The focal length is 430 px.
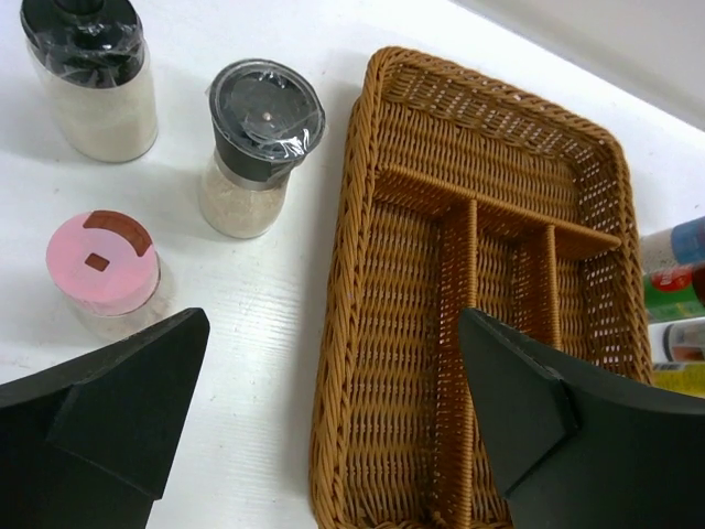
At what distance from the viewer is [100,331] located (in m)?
0.261

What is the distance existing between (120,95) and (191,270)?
0.413 ft

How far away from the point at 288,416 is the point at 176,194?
190 millimetres

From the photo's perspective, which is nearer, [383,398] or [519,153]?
[383,398]

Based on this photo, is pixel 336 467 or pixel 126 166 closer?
pixel 336 467

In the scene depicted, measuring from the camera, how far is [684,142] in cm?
60.7

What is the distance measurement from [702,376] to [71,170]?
23.01 inches

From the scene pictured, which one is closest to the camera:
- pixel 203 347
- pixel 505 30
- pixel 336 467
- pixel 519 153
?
pixel 203 347

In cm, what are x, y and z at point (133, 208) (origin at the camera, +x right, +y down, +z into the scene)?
(-15.7, -4.6, 31.8)

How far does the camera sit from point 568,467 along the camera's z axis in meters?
0.076

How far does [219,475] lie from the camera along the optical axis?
292 mm

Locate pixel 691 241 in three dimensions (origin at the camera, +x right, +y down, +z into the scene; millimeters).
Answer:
(370, -31, 453)

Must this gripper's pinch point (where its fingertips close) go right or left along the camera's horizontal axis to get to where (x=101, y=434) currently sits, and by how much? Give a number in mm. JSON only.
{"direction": "left", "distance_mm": 45}

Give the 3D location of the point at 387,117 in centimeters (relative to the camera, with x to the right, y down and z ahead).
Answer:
(4.1, -14.8, 41.3)

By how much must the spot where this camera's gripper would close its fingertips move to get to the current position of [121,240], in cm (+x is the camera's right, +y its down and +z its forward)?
(-10.4, -3.1, 5.9)

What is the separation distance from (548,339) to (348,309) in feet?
0.596

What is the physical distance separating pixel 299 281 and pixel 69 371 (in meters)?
0.260

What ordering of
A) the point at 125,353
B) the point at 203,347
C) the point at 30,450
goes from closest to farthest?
1. the point at 30,450
2. the point at 125,353
3. the point at 203,347

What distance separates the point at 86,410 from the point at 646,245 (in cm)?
58.5

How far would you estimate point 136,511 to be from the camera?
0.330 feet

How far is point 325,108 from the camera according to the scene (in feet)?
1.320

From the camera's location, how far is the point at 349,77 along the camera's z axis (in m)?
0.423

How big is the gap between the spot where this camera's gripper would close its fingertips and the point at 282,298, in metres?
0.196

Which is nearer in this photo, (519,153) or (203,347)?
(203,347)

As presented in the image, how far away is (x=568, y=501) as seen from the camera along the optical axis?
77 mm

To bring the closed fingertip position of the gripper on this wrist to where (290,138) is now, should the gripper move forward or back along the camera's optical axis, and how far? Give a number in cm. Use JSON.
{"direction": "forward", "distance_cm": 8.1}

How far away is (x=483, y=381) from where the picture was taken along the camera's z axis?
0.124 meters
